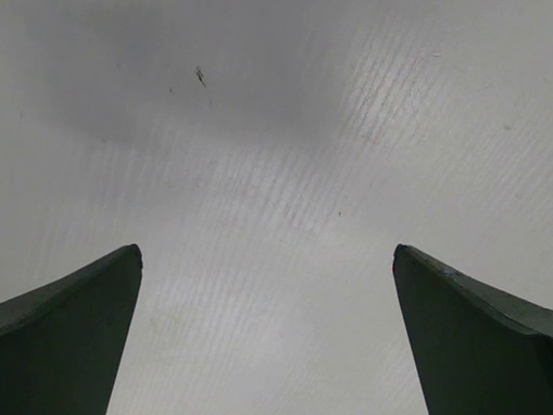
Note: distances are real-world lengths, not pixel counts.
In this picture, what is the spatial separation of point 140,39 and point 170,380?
190 mm

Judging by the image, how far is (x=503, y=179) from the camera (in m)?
0.201

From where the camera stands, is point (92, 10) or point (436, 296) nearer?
point (436, 296)

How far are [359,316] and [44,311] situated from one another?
0.588ft

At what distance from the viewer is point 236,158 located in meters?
0.190

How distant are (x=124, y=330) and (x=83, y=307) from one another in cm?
3.2

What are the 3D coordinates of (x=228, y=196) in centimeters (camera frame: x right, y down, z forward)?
(-2.3, -0.5, 19.9)

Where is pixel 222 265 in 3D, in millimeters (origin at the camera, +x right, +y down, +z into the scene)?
(-28, 29, 216)

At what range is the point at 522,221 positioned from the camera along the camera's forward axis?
21.2 cm

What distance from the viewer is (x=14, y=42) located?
16.3 centimetres

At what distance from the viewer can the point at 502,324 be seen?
8.1cm

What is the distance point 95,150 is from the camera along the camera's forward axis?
185mm

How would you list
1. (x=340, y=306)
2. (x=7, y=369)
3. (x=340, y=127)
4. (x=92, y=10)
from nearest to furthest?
(x=7, y=369) → (x=92, y=10) → (x=340, y=127) → (x=340, y=306)

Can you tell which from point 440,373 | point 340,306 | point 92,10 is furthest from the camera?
point 340,306

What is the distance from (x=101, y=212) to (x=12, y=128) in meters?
0.051

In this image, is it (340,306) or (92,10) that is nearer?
(92,10)

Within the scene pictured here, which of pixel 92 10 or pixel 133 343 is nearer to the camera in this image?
pixel 92 10

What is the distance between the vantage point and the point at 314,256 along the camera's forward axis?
0.710 ft

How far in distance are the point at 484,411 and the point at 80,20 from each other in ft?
0.584

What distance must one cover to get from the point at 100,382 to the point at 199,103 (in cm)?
11.1

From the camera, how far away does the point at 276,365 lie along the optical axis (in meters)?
0.252

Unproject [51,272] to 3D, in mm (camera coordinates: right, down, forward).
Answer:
(-113, 33, 213)

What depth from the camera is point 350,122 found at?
185 millimetres
